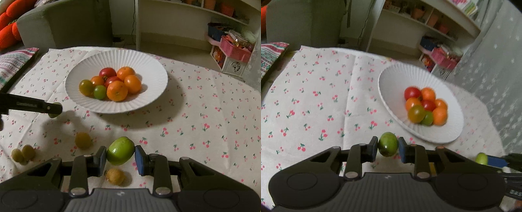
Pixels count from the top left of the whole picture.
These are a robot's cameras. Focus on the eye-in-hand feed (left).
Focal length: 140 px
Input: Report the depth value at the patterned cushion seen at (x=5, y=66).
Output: Close to 346 millimetres.
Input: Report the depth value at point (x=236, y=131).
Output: Close to 235 millimetres.
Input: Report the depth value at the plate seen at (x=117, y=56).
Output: Close to 352 millimetres.
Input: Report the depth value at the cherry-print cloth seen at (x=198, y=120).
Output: Close to 260 millimetres.
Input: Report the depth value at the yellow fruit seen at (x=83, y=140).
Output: Close to 212 millimetres.
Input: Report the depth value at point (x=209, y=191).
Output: Close to 50 millimetres.
